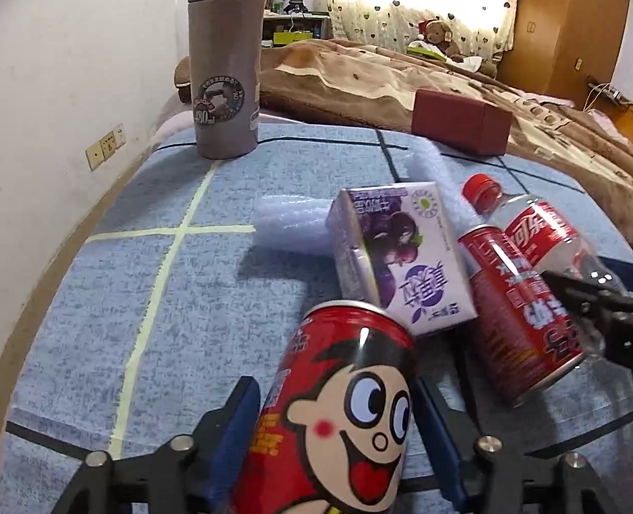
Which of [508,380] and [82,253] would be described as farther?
[82,253]

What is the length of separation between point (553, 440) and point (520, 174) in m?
0.32

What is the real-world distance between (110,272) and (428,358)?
0.20 metres

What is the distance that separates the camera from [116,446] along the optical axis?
0.10m

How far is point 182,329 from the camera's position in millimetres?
147

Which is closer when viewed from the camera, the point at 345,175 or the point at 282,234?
the point at 282,234

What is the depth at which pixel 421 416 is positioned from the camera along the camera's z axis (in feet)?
0.29

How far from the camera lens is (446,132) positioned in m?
0.33

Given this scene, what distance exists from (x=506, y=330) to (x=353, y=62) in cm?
91.0

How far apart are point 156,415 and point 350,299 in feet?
0.34

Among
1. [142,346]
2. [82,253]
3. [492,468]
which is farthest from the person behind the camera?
[82,253]

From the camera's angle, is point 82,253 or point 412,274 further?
point 82,253

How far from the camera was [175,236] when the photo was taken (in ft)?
0.65

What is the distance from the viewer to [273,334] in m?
0.15

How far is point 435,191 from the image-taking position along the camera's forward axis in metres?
0.14

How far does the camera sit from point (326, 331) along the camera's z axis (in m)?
0.10

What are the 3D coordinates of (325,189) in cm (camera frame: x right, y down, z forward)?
(0.7, -5.4, 24.7)

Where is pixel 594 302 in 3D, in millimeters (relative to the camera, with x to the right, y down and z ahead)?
(127, 15, 100)

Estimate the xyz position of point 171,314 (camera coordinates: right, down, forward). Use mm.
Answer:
(-78, 29, 153)

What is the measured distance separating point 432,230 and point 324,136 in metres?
0.23

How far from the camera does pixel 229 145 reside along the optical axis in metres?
0.28

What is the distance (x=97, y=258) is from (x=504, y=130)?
451mm

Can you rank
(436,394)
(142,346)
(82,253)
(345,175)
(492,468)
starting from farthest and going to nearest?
(345,175) > (82,253) > (142,346) > (436,394) > (492,468)
